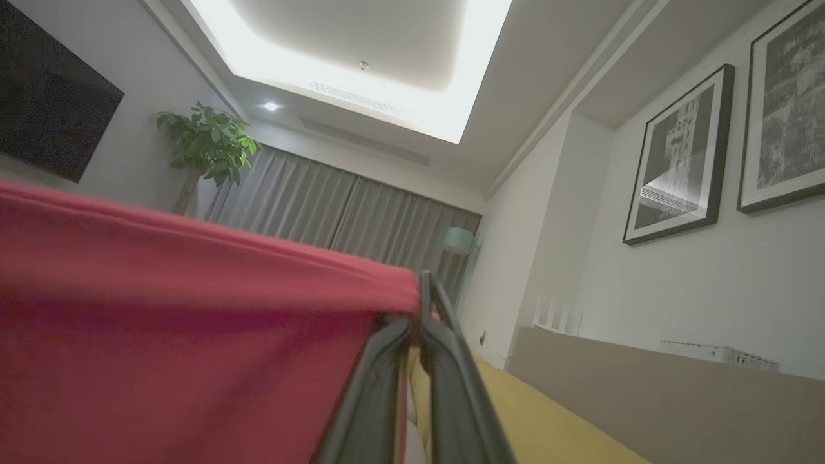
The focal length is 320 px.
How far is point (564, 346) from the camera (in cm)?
112.3
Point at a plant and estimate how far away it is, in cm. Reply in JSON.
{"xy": [210, 137], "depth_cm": 268.1}
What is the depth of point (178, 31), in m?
2.39
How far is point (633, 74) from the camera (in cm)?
144.5
